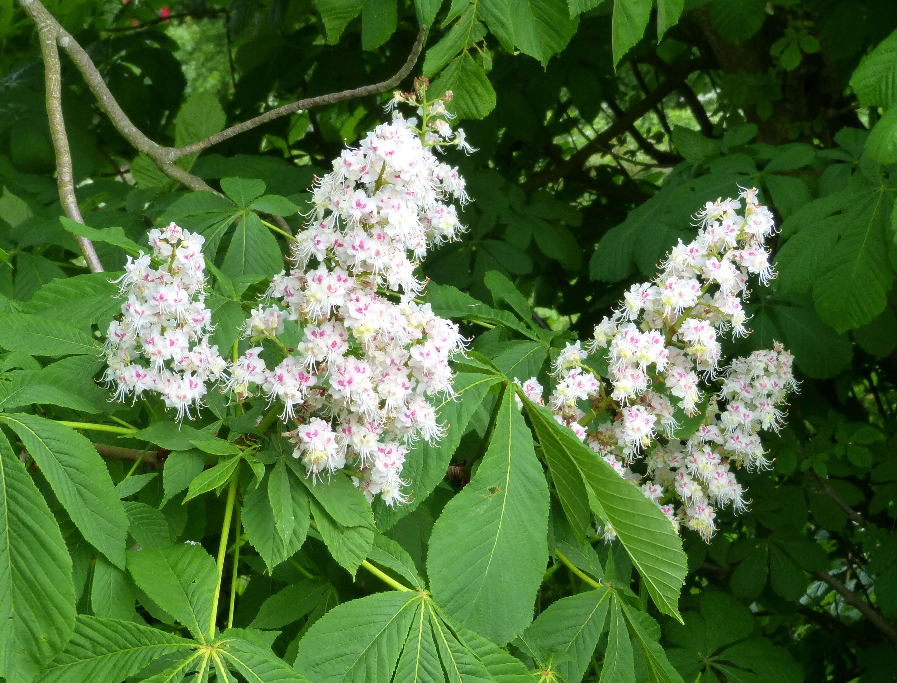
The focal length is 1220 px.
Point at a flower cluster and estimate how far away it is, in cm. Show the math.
Location: (364, 308)
Opposite edges: (328, 473), (418, 82)
Span in the image = √((418 − 328)² + (473 − 82)²) = 401 px
Real span ≈ 25.1 cm
Depth = focal length × real span ÷ span in the image = 1220 × 25.1 ÷ 401 = 76.4 cm
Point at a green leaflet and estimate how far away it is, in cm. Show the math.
Location: (493, 536)
Opposite edges: (477, 631), (511, 392)
Span in the image = √((511 − 477)² + (631 − 392)²) = 241 px
Real span ≈ 15.4 cm
Depth = focal length × real span ÷ span in the image = 1220 × 15.4 ÷ 241 = 78.0 cm
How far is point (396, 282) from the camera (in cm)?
75.7
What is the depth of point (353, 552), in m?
0.77
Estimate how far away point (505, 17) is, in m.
0.97
